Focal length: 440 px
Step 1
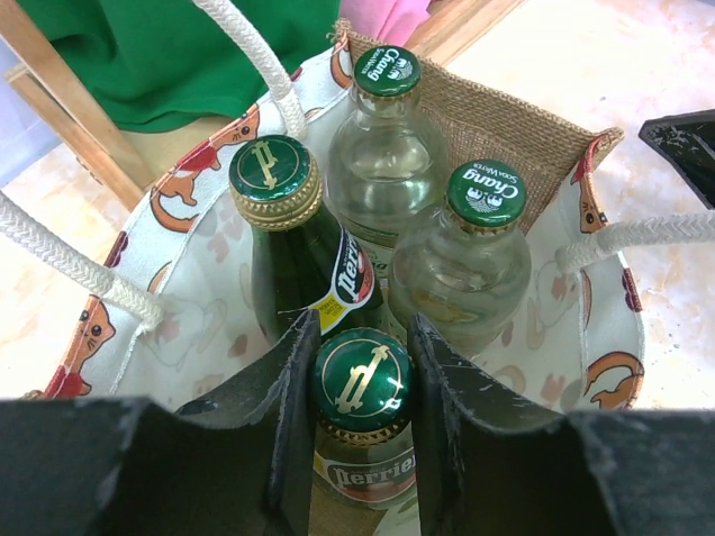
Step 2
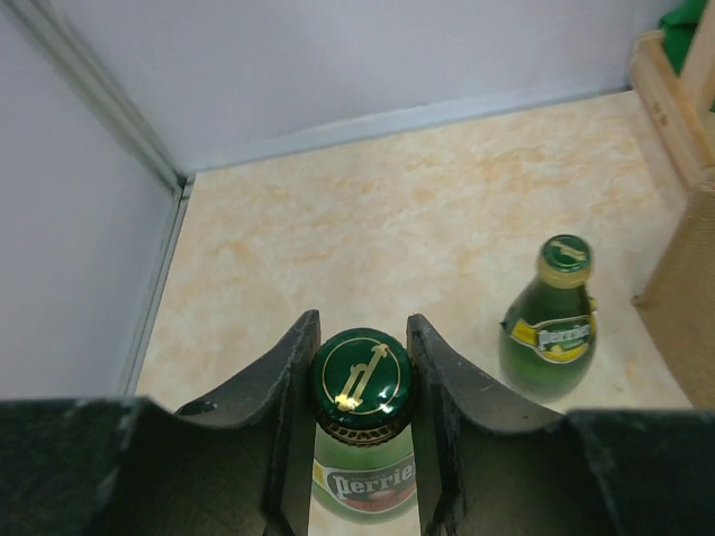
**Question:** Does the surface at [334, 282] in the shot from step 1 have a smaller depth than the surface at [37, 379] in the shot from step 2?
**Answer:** Yes.

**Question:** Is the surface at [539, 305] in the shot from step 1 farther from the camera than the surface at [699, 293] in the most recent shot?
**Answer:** No.

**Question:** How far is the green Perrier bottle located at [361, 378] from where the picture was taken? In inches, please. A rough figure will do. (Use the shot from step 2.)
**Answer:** 4 inches.

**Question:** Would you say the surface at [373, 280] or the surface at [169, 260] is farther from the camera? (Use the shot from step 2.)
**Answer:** The surface at [169, 260].

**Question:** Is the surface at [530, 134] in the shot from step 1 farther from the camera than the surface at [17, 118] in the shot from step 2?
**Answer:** No.

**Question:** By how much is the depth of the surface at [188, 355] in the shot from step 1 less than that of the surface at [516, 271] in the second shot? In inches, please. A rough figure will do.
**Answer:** 9 inches.

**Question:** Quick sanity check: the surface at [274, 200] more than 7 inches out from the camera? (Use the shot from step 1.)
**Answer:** No.

